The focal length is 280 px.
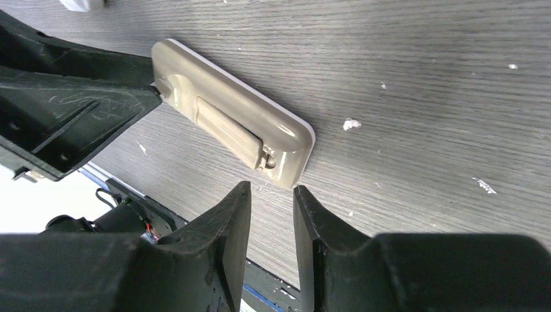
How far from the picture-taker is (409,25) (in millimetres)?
108

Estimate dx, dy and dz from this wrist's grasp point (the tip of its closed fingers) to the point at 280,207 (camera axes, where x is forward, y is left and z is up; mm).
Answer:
(74, -6, -23)

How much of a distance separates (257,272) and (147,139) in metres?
0.195

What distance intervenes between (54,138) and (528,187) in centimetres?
24.9

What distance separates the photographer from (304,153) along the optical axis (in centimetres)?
15.8

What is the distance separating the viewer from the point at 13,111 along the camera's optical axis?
161 millimetres

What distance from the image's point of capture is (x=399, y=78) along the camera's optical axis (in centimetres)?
12.0

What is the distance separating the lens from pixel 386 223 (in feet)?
0.541

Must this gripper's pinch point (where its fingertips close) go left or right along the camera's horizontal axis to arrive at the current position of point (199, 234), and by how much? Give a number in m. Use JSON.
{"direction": "left", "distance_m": 0.019}

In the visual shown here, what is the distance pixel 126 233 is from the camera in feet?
1.389

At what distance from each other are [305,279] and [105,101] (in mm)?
164

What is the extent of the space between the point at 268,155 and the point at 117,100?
0.102 m

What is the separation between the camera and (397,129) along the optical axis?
0.132m

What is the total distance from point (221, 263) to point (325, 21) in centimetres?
11.2

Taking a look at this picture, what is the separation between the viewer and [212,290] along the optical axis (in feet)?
0.200

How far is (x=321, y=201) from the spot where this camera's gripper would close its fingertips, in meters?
0.054

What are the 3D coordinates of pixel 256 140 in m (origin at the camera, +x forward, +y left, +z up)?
(0.165, 0.012, 0.010)

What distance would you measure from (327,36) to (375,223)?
111 millimetres

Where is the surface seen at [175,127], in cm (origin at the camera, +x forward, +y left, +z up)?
(26.3, 9.5, 2.7)

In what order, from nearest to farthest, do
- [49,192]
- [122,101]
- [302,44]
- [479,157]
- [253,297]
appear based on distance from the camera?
[479,157]
[302,44]
[122,101]
[253,297]
[49,192]

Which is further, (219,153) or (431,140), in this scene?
(219,153)

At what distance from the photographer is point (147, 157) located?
13.60 inches

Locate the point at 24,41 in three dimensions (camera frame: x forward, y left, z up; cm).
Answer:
(18.0, 16.3, 7.4)

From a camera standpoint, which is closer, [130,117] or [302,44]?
[302,44]

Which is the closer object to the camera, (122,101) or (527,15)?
(527,15)

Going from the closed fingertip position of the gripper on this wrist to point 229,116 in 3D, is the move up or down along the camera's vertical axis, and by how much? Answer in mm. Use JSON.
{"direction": "up", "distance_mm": 42}

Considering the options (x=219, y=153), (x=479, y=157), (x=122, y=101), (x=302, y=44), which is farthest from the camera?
(x=219, y=153)
